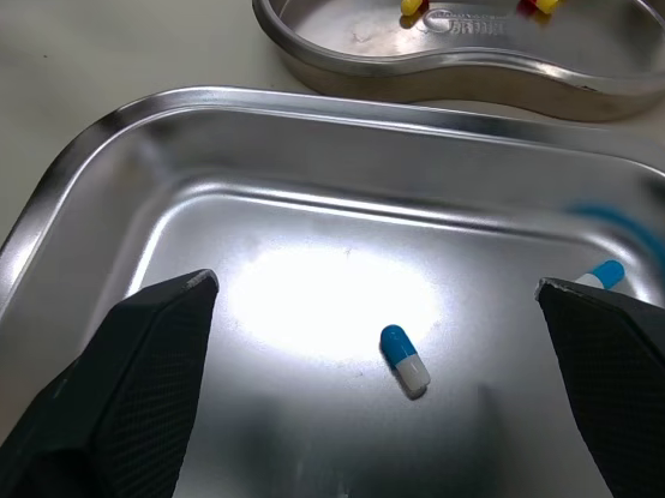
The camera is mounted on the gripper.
<question>At what distance from the camera does pixel <559, 76> appear? Reply in plain English.</question>
<answer>Pixel <559, 76> sits about 15.9 centimeters away.</answer>
<question>distance from camera to pixel <421, 375>? Reply in plain English.</question>
<answer>The camera is 13.5 centimeters from pixel <421, 375>.</answer>
<question>What distance separates pixel <487, 133> from the camera? Reply in plain English.</question>
<answer>About 14.4 centimeters from the camera.</answer>
<question>Guess how far pixel <249, 459> is from the lens. Reply in plain English.</question>
<answer>12.7 centimeters.</answer>
